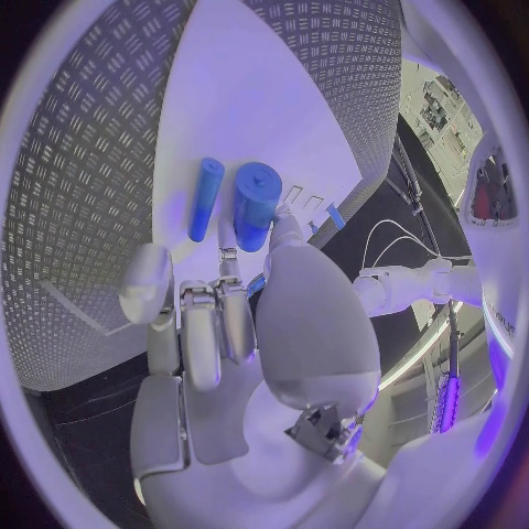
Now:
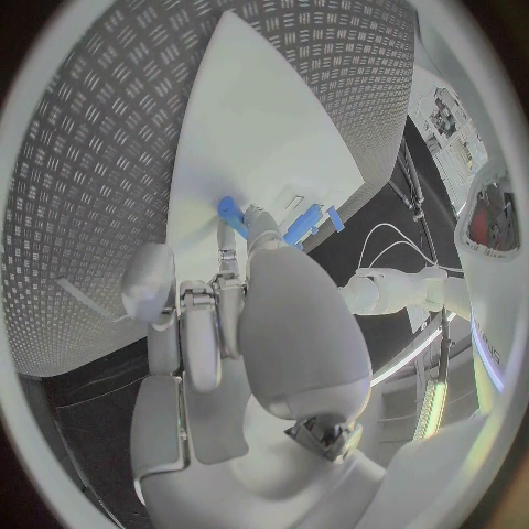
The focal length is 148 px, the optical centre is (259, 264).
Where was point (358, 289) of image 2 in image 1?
[364, 289]
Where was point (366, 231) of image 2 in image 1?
[367, 230]
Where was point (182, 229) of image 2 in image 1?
[171, 234]
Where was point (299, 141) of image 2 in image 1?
[293, 128]
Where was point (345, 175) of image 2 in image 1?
[343, 169]
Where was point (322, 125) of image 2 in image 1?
[316, 109]
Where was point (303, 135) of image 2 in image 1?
[297, 120]
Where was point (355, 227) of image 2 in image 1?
[356, 227]
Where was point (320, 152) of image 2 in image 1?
[316, 141]
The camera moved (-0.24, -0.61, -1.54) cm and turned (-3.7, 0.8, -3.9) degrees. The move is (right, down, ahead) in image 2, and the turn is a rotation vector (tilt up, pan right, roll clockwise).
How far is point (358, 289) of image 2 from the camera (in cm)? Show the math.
Match in image 1: (364, 289)
Lens distortion: too large to triangulate
Estimated depth: about 35.0 cm
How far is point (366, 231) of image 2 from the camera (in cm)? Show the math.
Match in image 1: (367, 230)
Lens distortion: too large to triangulate
Estimated depth: about 65.6 cm
